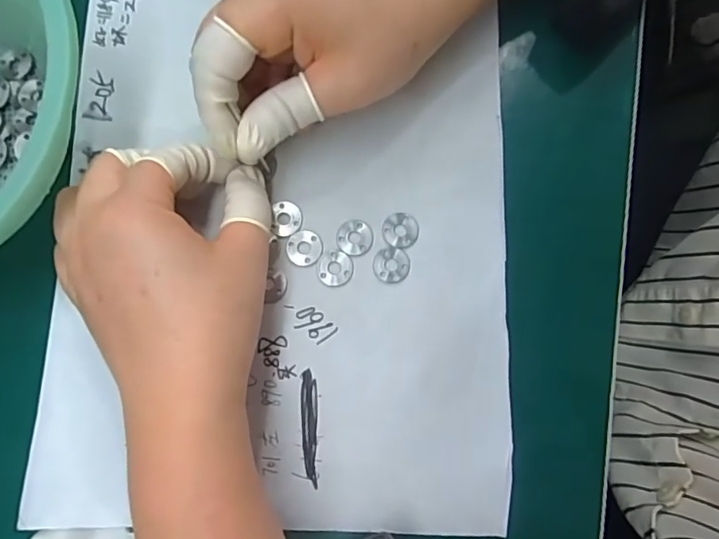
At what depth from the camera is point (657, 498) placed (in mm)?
263

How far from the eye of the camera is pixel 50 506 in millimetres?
215

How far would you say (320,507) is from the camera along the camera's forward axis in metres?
0.230

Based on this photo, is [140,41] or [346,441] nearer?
[346,441]

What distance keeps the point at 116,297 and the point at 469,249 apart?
154mm

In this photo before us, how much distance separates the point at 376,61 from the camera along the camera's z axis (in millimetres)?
212

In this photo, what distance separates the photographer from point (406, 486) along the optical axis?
0.761 feet

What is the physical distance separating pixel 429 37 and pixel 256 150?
8.6 cm

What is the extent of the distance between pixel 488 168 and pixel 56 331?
216mm

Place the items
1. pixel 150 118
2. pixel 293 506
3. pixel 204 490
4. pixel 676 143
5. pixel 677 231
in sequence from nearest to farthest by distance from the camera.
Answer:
pixel 204 490 < pixel 293 506 < pixel 150 118 < pixel 677 231 < pixel 676 143

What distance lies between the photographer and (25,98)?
9.85 inches

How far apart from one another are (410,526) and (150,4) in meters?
0.281

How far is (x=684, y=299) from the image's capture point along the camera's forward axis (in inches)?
12.66

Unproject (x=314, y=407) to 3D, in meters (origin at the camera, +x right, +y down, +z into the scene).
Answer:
(-0.020, 0.062, 0.237)

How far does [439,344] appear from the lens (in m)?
0.242

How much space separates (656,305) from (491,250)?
164mm

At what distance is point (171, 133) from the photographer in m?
0.253

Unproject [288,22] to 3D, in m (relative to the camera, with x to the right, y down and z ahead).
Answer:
(-0.027, -0.092, 0.197)

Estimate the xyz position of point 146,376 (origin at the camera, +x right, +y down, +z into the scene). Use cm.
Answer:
(-7.4, 3.7, 18.1)

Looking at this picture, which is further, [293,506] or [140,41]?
[140,41]

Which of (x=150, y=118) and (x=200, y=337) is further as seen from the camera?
(x=150, y=118)

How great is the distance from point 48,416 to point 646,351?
348mm

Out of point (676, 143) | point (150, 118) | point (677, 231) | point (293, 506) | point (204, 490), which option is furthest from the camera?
point (676, 143)
